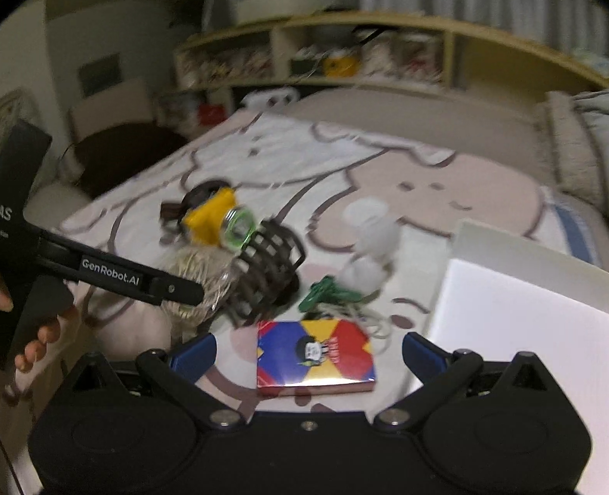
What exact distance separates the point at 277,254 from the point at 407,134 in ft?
1.68

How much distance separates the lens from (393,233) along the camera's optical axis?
0.865 ft

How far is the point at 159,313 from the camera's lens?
0.25m

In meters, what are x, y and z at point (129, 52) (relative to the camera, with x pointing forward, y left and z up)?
(1.588, 1.410, 1.587)

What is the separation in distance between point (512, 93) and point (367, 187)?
1.04 meters

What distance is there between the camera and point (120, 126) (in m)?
1.03

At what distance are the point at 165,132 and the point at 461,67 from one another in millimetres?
1279

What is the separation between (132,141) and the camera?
0.95 metres

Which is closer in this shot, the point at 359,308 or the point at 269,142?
the point at 359,308

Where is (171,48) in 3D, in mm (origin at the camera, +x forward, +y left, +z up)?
(1887, 1171, 1760)

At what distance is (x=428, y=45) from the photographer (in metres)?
0.78

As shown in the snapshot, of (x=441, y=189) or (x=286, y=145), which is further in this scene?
(x=286, y=145)

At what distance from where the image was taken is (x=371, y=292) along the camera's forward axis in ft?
0.83

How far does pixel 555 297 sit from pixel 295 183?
0.38m

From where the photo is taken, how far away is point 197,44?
3.816 ft

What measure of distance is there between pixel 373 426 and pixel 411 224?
321 millimetres

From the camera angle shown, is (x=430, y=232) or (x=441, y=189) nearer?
(x=430, y=232)

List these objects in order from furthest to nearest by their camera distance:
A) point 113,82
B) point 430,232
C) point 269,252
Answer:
point 113,82, point 430,232, point 269,252

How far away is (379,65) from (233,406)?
3.888ft

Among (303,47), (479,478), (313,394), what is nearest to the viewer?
(479,478)

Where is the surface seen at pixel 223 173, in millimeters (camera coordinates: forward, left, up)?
(461, 136, 125)

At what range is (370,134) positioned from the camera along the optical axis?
541mm

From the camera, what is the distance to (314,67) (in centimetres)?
106.0
